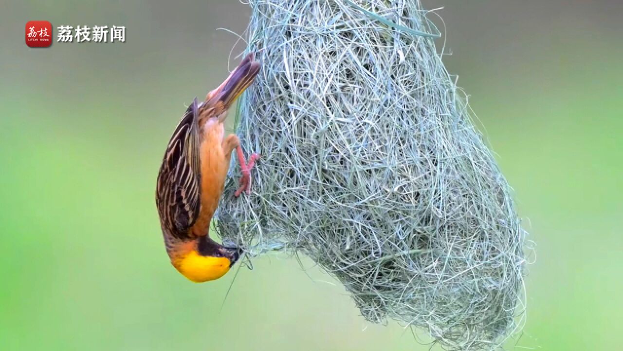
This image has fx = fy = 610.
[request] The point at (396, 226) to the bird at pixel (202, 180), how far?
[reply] My estimate is 0.110 m.
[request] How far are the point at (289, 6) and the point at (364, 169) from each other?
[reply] About 0.097 m.
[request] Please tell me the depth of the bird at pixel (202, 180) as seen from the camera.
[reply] I'd say 0.340 m.
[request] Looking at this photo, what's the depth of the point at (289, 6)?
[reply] I'd say 0.327 m.
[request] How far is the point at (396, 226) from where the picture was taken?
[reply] Depth: 0.318 m.
